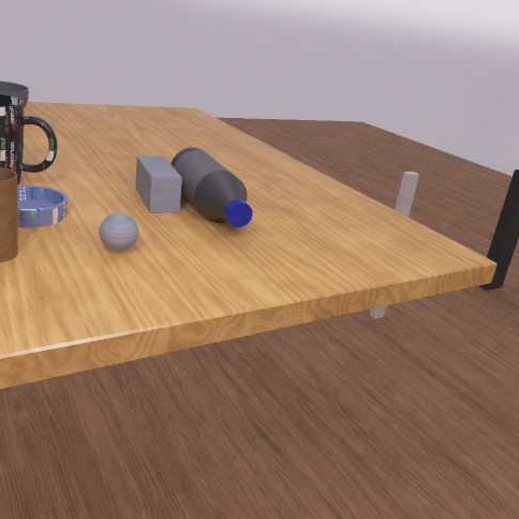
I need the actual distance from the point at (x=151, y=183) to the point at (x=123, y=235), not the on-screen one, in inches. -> 5.1 inches
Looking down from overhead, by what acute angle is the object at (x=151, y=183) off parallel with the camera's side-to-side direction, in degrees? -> 68°
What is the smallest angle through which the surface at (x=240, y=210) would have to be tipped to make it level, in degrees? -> 90°
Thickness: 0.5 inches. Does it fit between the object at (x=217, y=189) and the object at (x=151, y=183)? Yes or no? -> No
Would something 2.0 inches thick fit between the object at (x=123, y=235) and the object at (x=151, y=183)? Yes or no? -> Yes
